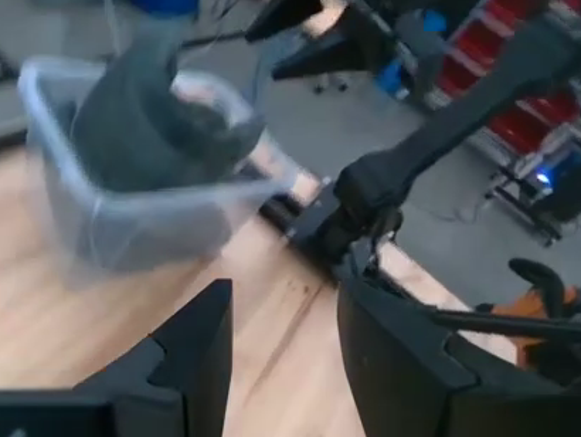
Prompt: How much further along its pointing direction must the tool tip go to reach the level of the bin seen at 149,105? Reply in plain English.
Response: Along where the gripper points, the separation between its tips and the bin seen at 149,105 is 33.6 centimeters.

Prompt: In the gripper's frame, what's the up/down move from the current aim to the bin seen at 149,105? Reply in plain English.
Response: The vertical component of the bin seen at 149,105's offset from the gripper axis, in the wrist image, is 1.3 centimeters up.

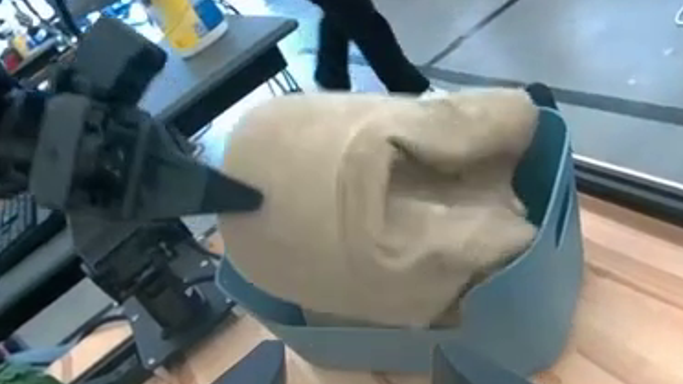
Prompt: How much further along its pointing direction must the tool tip go to reach the level of the tan hat seen at 404,197? Reply in plain English.
Response: Along where the gripper points, the separation between its tips and the tan hat seen at 404,197 is 26.8 centimeters.

